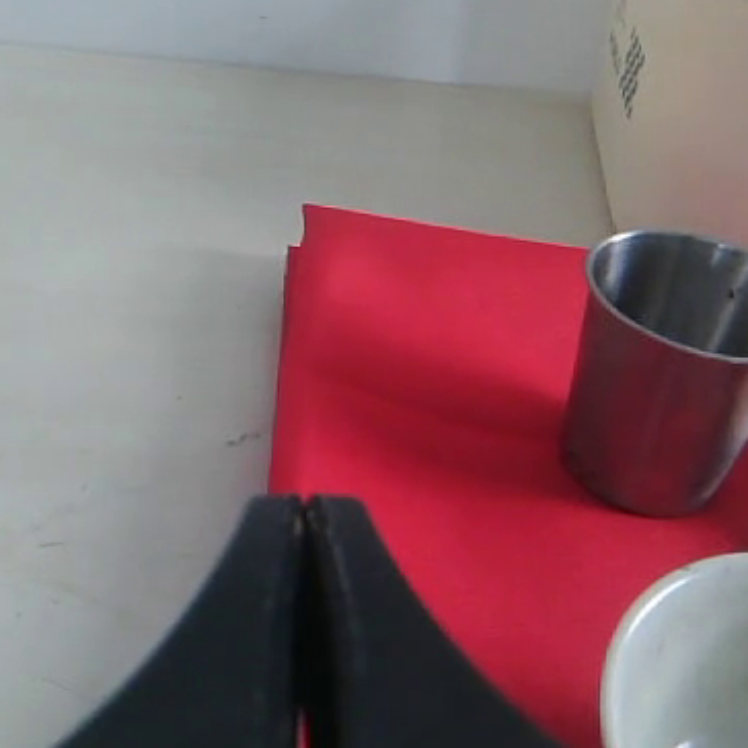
Query: How far away along the pointing direction is the red cloth at column 430, row 387 from the gripper fingertips?
(A) 26.1 cm
(B) 49.6 cm
Result: A
Query: Estimate the left/right move needed to align the gripper with the red cloth at column 430, row 387.
(A) left: 4.9 cm
(B) right: 4.9 cm
Result: B
